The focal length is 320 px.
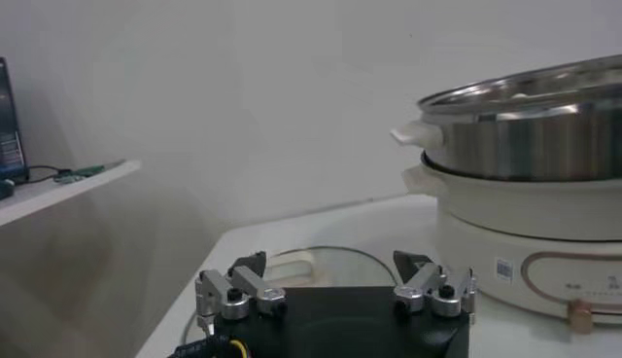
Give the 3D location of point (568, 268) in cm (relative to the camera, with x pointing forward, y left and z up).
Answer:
(28.0, -22.5, -7.6)

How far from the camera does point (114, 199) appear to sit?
759 millimetres

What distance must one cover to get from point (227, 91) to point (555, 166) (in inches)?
23.28

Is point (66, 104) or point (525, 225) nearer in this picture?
point (525, 225)

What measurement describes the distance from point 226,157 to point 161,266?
33.8cm

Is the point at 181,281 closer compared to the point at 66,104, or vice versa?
the point at 66,104

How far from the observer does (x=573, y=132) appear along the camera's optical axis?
24.5 cm

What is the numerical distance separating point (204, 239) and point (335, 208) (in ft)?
1.08

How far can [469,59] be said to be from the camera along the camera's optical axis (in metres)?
0.63

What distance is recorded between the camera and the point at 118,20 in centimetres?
65.0

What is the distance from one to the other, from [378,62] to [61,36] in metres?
0.67

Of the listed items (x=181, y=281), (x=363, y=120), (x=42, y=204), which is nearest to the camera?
(x=42, y=204)

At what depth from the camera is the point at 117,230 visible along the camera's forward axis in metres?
0.78

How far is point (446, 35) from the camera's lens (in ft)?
2.03

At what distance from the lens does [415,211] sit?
2.026ft

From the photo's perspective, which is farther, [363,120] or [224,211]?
[224,211]

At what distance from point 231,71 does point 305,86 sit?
0.16 m

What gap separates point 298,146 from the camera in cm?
69.7

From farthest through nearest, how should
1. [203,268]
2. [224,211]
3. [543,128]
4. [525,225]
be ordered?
[224,211]
[203,268]
[525,225]
[543,128]

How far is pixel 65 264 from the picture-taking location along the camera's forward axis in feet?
2.67

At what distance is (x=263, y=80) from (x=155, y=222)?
0.43 meters

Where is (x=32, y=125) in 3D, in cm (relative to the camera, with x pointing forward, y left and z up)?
(72.1, 64.3, 12.8)

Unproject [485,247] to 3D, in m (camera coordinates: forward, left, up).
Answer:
(0.330, -0.178, -0.068)
